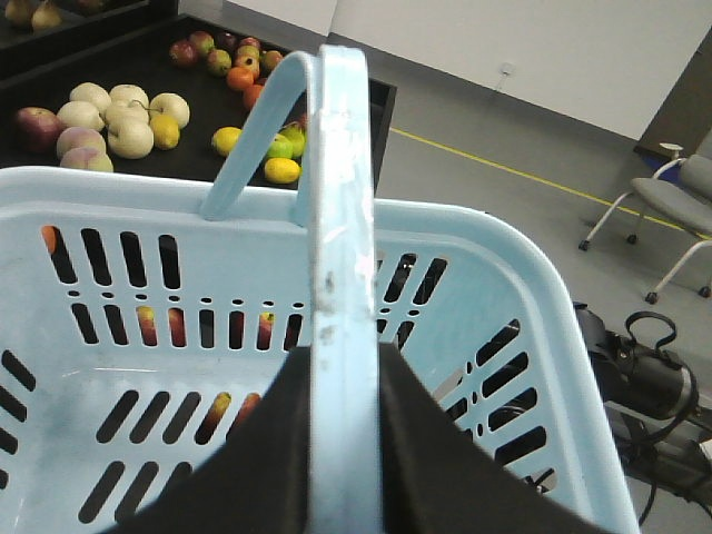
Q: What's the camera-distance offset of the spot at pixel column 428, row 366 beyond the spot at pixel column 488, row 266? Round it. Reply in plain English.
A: Looks like 7cm.
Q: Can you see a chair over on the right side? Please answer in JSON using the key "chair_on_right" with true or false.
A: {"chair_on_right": true}
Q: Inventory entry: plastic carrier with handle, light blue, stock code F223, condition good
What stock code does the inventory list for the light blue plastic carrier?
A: The inventory lists its stock code as F223.
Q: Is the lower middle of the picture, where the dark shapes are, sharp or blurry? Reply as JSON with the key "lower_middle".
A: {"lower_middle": "blurry"}
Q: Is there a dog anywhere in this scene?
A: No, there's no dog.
